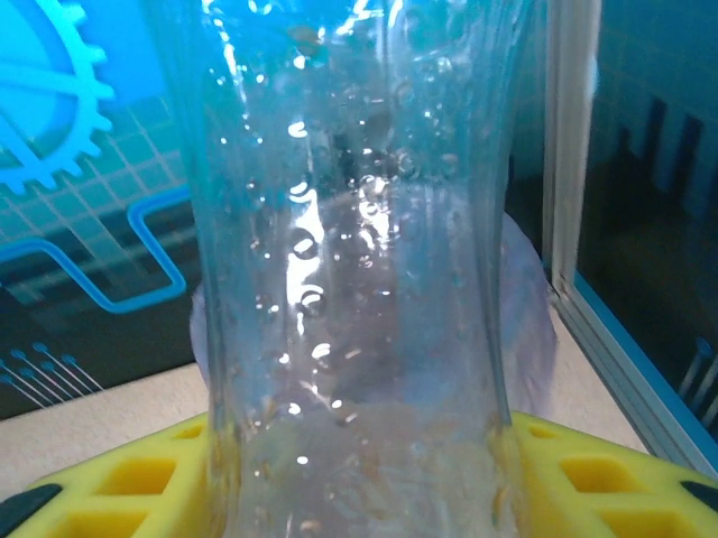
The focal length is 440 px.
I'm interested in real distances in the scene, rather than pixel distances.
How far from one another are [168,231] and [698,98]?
1.866ft

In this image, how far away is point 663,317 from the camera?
48.3cm

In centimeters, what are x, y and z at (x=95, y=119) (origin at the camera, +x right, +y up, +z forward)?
(-28.5, 16.6, 46.8)

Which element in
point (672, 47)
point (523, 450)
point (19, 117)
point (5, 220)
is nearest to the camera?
point (523, 450)

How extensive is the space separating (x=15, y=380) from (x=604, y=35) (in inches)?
36.65

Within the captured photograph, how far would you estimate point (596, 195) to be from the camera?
0.545 metres

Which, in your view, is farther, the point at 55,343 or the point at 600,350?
the point at 55,343

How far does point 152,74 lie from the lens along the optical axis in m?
0.448

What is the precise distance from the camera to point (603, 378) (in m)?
0.541

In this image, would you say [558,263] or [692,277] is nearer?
[692,277]

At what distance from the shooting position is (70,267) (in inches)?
22.83

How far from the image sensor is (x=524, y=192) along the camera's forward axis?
23.89 inches

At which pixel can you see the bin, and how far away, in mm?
[527, 325], 292 mm

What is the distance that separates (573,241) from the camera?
2.077 feet

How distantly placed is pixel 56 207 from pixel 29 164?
57mm

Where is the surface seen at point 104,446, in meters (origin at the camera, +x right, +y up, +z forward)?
(-0.383, -0.260, 0.651)

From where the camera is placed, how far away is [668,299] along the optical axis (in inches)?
18.34

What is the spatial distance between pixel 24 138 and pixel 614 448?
0.594m
